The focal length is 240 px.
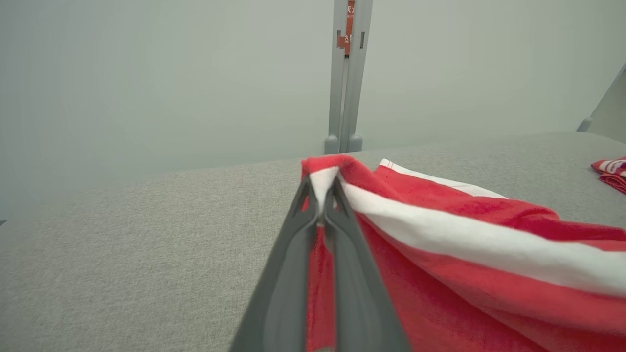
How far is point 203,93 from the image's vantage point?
1.788ft

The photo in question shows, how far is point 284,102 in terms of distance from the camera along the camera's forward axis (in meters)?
0.60

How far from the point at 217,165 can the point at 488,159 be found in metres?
0.61

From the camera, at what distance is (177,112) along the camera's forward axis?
21.98 inches

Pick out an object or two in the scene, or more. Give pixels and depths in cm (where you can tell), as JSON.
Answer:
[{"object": "grey post", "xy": [345, 74], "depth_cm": 58.3}, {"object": "folded garment", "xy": [612, 170]}]

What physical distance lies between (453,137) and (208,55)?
2.384 ft

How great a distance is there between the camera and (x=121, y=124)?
547 millimetres

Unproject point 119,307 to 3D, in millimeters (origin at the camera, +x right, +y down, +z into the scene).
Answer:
(-154, 110, 183)

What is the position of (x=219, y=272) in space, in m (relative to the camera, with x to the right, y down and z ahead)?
(-0.081, 0.090, 0.206)

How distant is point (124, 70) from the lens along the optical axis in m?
0.49

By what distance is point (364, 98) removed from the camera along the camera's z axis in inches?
24.58

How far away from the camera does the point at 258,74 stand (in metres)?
0.55

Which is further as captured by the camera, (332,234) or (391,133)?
(391,133)

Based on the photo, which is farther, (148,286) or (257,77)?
(257,77)

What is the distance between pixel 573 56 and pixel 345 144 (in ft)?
2.37

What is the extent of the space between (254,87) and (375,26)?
1.004ft

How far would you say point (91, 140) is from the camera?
55.3cm

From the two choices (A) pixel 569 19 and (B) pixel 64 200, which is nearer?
(B) pixel 64 200
